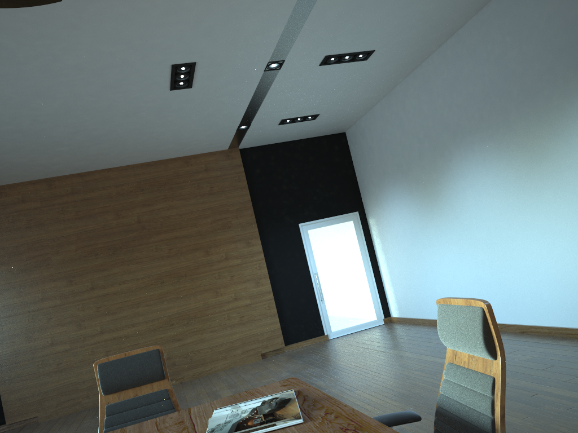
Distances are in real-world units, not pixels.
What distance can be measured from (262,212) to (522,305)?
462 centimetres

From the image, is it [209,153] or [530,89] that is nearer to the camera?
[530,89]

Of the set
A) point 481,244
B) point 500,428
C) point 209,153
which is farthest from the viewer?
point 209,153

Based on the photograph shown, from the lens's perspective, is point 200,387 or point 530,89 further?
point 200,387

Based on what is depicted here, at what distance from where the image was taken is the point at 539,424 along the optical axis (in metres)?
3.31

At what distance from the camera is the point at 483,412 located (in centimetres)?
170

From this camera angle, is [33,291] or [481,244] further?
[33,291]

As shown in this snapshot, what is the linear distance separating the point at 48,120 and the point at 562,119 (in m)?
5.55

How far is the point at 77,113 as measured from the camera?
5817 millimetres

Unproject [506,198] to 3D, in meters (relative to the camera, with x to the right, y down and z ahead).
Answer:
(2.53, -0.48, 5.82)

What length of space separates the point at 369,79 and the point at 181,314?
4729 millimetres

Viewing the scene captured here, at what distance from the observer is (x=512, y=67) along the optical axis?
532 centimetres

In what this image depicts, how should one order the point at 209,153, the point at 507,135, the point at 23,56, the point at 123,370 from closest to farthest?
1. the point at 123,370
2. the point at 23,56
3. the point at 507,135
4. the point at 209,153

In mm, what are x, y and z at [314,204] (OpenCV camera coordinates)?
(475, -652, 9254)

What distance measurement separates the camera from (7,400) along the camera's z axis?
7.51m

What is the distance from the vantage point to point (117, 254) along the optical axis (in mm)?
8161

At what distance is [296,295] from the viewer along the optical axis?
895cm

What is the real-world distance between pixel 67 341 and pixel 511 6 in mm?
7508

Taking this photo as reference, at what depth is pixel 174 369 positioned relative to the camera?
8170mm

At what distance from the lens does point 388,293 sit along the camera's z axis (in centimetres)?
929

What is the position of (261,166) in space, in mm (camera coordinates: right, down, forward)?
(-507, -1336, 9076)

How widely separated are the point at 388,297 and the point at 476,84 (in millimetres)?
4508

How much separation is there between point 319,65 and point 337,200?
3.63 metres
